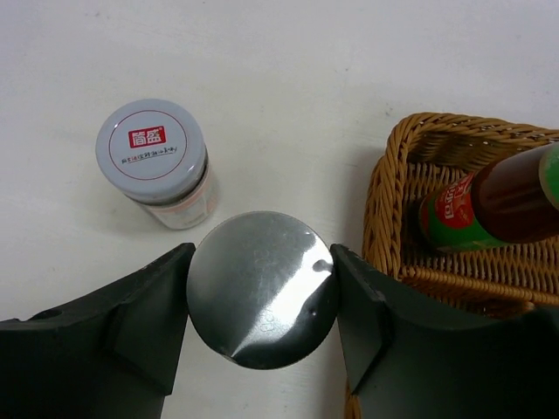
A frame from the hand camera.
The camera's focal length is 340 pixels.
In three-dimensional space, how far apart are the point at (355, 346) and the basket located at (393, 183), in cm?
15.3 cm
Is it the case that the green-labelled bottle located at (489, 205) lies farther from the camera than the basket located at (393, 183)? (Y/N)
N
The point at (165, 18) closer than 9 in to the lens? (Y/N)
N
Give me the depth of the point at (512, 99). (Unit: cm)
33.5 cm
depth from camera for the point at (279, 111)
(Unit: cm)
31.3 cm
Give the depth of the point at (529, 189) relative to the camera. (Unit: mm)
169 mm
